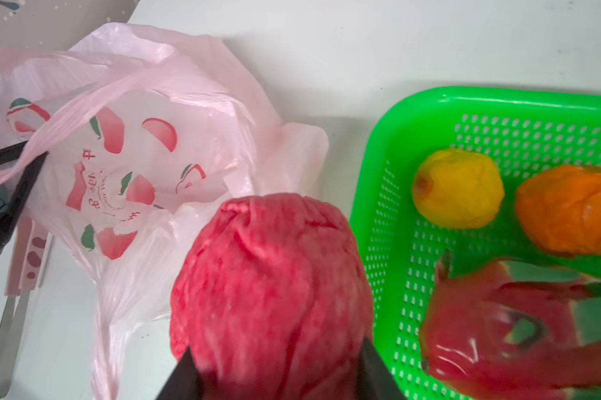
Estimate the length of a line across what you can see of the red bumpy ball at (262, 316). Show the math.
Actual size: about 5.6 cm
Edge pixels: (171, 311), (372, 324)
Size in the image = sqrt((372 - 171)^2 + (324 - 311)^2) = 201 px
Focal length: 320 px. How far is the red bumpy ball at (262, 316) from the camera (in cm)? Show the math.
Depth = focal length * actual size / size in the image = 320 * 5.6 / 201 = 8.9 cm
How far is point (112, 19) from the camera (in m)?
0.69
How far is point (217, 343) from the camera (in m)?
0.08
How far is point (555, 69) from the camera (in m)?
0.35
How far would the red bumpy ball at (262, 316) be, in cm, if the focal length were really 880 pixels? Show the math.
Depth = focal length * actual size / size in the image = 880 * 5.6 / 201 = 24.5 cm
